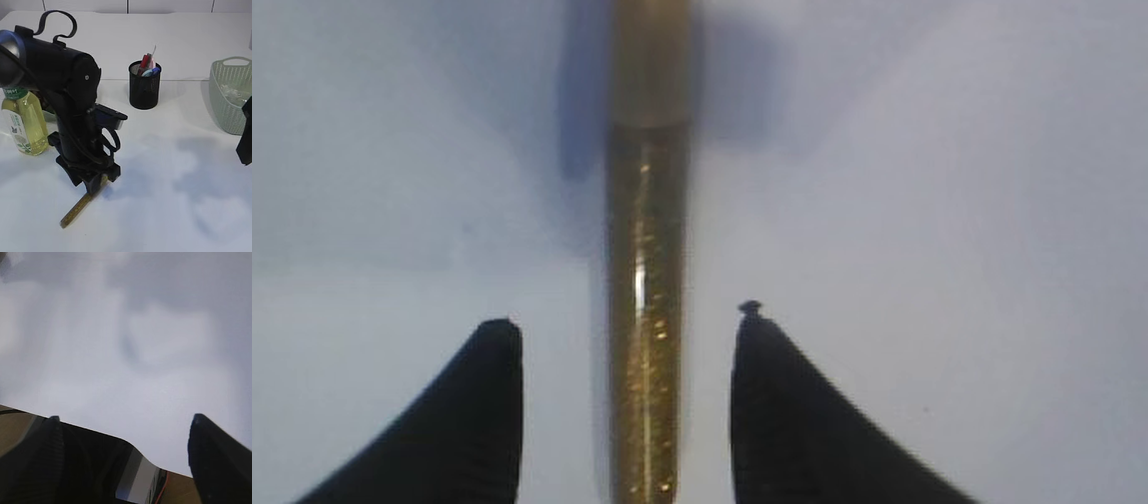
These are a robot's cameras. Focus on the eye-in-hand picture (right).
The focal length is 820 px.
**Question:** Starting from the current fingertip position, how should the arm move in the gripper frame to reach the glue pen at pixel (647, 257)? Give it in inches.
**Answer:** 0.1 to the right, 0.3 up, 1.0 forward

